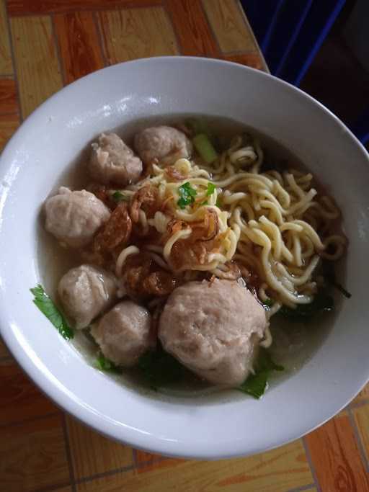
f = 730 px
**Confirm or deny: the large meatball @ (x=213, y=330) is wider than 0.02m. Reply YES or NO.**
YES.

**Quick one: depth of the large meatball @ (x=213, y=330)? Roughly is fine.**
0.38m.

**Please tell me the depth of the green vegetable garnish @ (x=51, y=312) as seen from the camera. Roughly is fine.**
0.39m.

**What's the biggest dimension of the green vegetable garnish @ (x=51, y=312)? Roughly is fine.**
0.03m.

